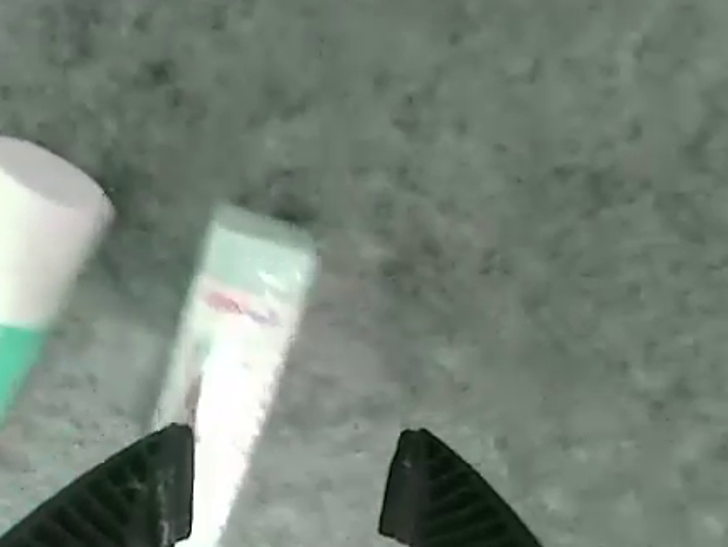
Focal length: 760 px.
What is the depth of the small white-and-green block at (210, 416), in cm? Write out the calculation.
Real span ~ 5.6 cm
Endpoints: (171, 546), (270, 220)
Span in the image = sqrt((270 - 171)**2 + (546 - 220)**2) = 341 px
Distance = focal length * real span / span in the image = 760 * 5.6 / 341 = 12.5 cm
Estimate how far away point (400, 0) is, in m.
0.11
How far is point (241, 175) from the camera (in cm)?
12.5
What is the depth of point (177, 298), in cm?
13.5
